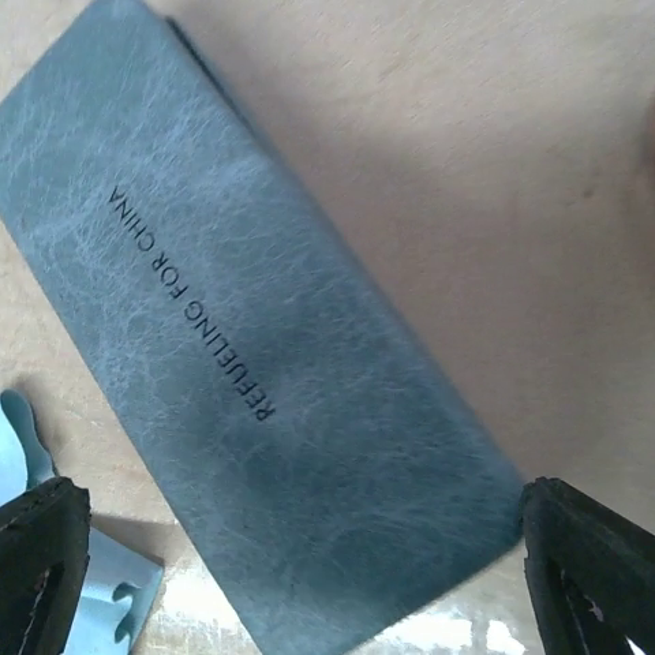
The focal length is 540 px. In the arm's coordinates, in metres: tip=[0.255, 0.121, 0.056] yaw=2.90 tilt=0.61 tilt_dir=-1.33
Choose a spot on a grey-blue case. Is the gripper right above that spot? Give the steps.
Grey-blue case: pixel (246, 369)
Going straight down, the gripper lands at: (319, 498)
Gap right in the image ≈ -0.015 m
Gap up in the image ≈ 0.025 m
Image right, in the arm's axes = (cos(yaw), sin(yaw)) = (cos(2.90), sin(2.90)) = (-0.971, 0.239)
Image up, in the arm's axes = (-sin(yaw), cos(yaw)) = (-0.239, -0.971)
Move = gap right · image right + gap up · image up = -0.015 · (-0.971, 0.239) + 0.025 · (-0.239, -0.971) = (0.009, -0.028) m
Target = tip + move = (0.255, 0.121) + (0.009, -0.028) = (0.264, 0.093) m
Length of the move = √(0.009² + (-0.028)²) = 0.029 m
Lined up (within 0.02 m)? 0.029 ≥ 0.02, so no
